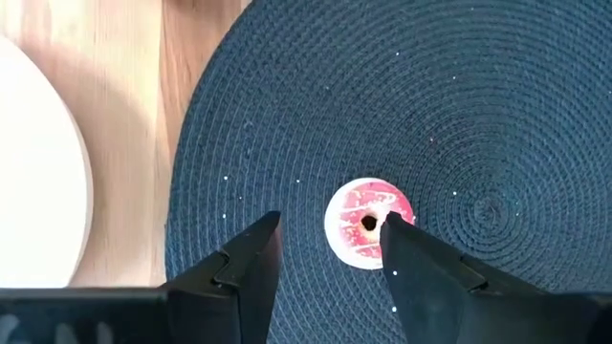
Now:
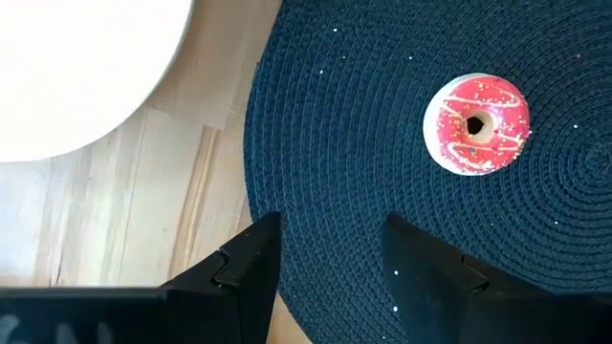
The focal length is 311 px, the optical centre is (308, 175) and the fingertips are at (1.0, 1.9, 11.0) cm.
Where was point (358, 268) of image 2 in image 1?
out of view
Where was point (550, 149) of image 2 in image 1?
[443, 217]
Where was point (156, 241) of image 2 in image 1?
out of view
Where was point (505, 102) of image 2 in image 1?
[383, 201]
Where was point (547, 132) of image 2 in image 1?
[434, 204]
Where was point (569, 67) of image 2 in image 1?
[429, 149]
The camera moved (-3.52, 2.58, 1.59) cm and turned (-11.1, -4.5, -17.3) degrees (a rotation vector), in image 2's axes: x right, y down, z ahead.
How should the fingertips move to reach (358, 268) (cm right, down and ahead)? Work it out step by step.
Same point in image 1: out of view, so can't triangulate
Estimated depth ≈ 16.7 cm
Right of the camera = (x − centre x) × depth ÷ focal length = (358 − 308) × 16.7 ÷ 311 = 2.7 cm
Down from the camera = (y − centre y) × depth ÷ focal length = (268 − 175) × 16.7 ÷ 311 = 5.0 cm
From the fingertips = (right, down, depth) − fingertips = (2.7, 5.0, 16.7) − (1.0, 1.9, 11.0) = (1.7, 3.1, 5.7) cm
Would closing now pinch that exact spot? no
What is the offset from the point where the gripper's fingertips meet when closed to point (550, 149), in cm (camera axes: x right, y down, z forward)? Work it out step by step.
Same point in image 1: (443, 217)
Lens distortion: small
Without the rotation = (443, 217) rotated by (11.1, 4.5, 17.3) degrees = (460, 200)
Shift in x = 460 − 550 = -90 px
Pixels from centre = 460 − 308 = 152 px
Depth = (focal length × move right − pixels from centre × move ahead) ÷ shift = (311 × (-3.52) − 152 × 1.59) ÷ (-90) = (-1094.72 − 241.68) ÷ (-90) = -1336.4 ÷ (-90) = 14.8 cm
Right of the camera ≈ 11.7 cm
Down from the camera ≈ -1.2 cm
From the fingertips = (right, down, depth) − fingertips = (11.7, -1.2, 14.8) − (1.0, 1.9, 11.0) = (10.7, -3.1, 3.8) cm
Would closing now pinch that exact spot? no
